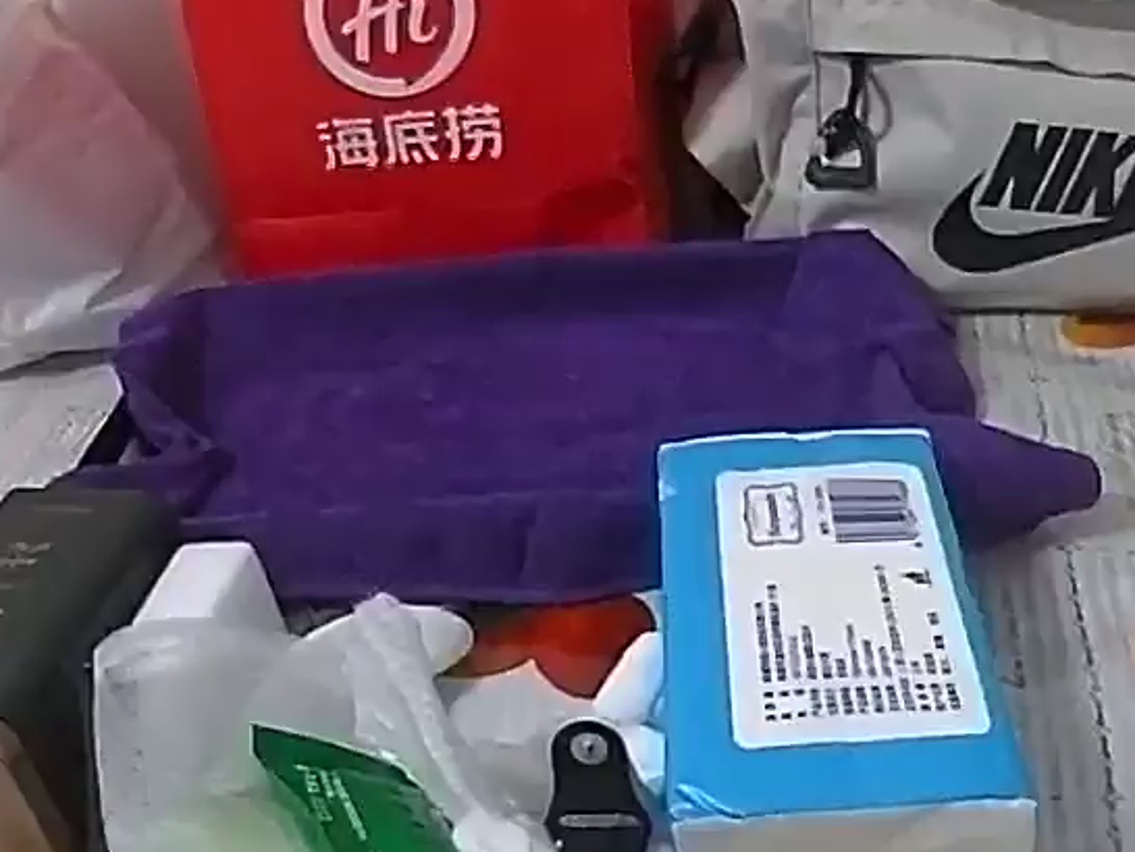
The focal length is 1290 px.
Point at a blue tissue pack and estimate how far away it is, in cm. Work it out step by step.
Location: (840, 759)
Edge pixels: (663, 694), (996, 676)
Size in the image = √((996 - 663)² + (694 - 676)²) = 333 px
Physical size ≈ 8.6 cm
Distance = focal length · physical size / size in the image = 1290 · 8.6 / 333 = 33.3 cm
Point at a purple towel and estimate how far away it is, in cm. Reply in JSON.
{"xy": [460, 431], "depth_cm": 52.9}
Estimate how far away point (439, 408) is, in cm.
54.3
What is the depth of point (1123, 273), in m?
0.579
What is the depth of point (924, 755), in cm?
30.9
